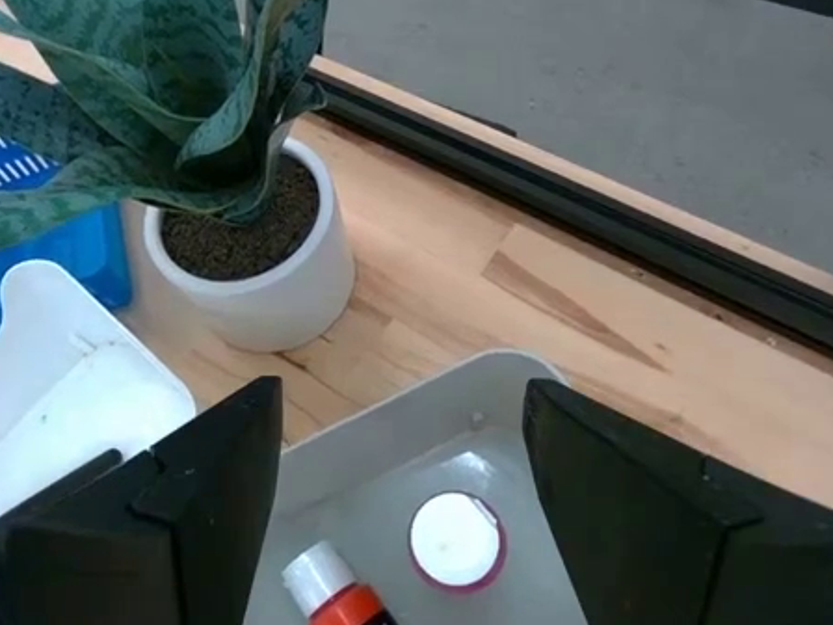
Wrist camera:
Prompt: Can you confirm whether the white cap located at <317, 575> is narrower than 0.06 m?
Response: yes

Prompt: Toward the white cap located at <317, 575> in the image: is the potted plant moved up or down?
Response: down

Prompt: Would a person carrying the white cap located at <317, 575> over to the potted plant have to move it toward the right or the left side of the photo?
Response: left

